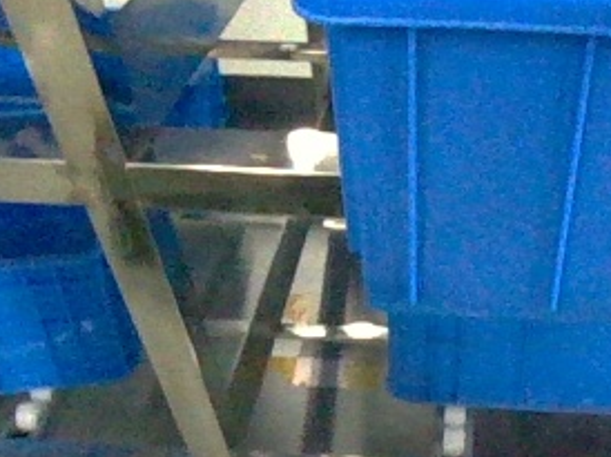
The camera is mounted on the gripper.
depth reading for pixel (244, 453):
898 mm
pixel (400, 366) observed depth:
905 mm
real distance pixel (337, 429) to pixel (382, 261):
824 mm
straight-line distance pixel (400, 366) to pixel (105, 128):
447 mm
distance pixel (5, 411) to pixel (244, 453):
311 mm
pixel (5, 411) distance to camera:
1050 mm
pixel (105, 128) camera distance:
568 mm
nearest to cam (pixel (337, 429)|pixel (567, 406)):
Pixel (567, 406)
